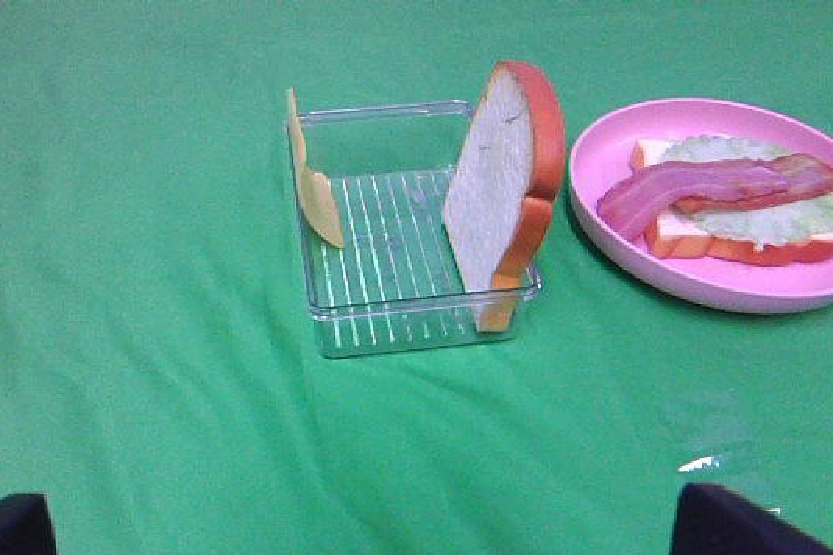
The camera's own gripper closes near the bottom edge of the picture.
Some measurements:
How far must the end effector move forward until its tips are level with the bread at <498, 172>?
Along where the gripper points, the separation between its tips and the bread at <498, 172> is 34.4 cm.
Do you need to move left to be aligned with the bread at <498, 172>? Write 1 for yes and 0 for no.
0
